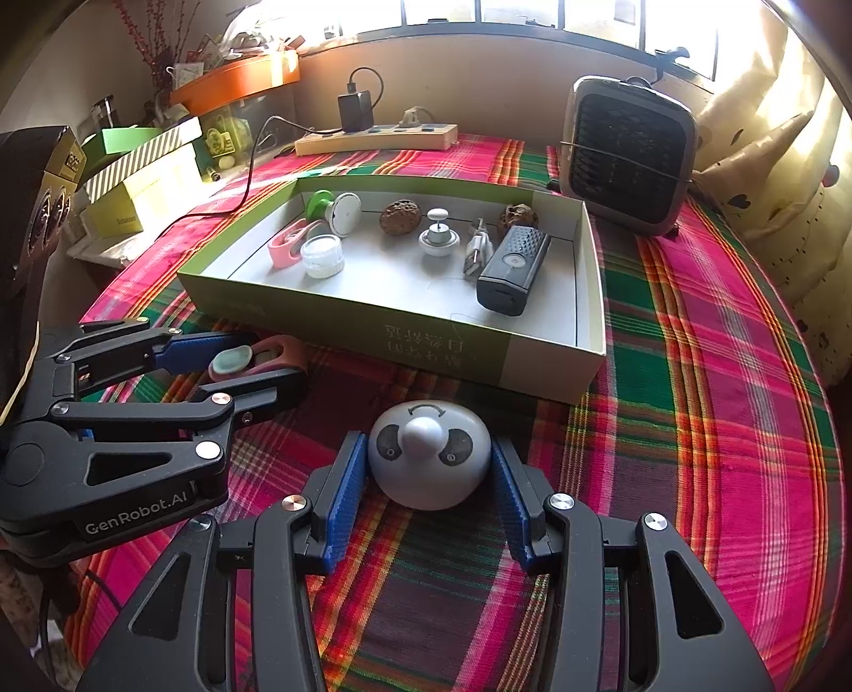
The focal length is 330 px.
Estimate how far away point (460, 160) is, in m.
0.350
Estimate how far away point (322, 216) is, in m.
0.222
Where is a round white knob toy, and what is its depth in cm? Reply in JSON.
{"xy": [430, 450], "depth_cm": 10.5}
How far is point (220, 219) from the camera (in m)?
0.301
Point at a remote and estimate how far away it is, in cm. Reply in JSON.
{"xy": [504, 284], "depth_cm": 15.5}
